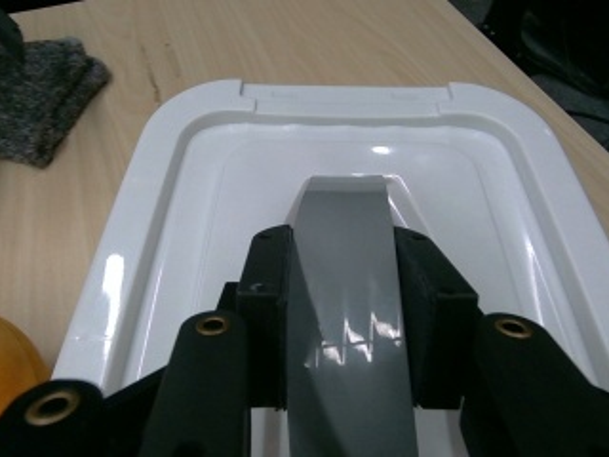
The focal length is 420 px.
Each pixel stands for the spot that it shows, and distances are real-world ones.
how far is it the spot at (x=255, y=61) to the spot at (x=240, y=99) Around 26.1 cm, point to point.
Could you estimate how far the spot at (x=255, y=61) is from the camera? I'd estimate 40.6 cm.
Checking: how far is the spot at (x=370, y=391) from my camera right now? Maybe 7.1 cm.
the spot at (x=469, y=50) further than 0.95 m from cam No.
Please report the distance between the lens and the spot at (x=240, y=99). 17.1 cm.
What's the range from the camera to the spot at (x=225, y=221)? Somewhere near 13.6 cm.
